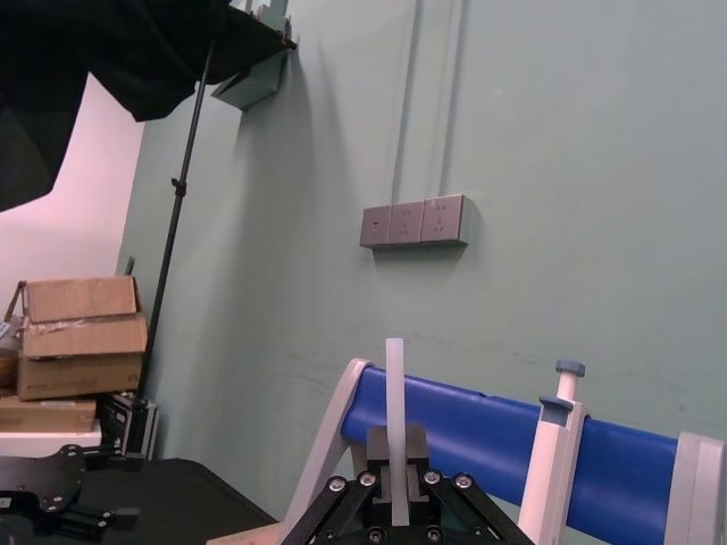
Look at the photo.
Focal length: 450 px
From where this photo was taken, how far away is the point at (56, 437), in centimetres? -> 149.6 centimetres
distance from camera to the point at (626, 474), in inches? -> 10.5 inches
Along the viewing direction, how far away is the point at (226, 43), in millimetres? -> 1256 millimetres
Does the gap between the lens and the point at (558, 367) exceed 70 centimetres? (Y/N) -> N
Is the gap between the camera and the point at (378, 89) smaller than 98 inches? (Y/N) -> Y
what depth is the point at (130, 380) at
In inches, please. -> 70.1 inches
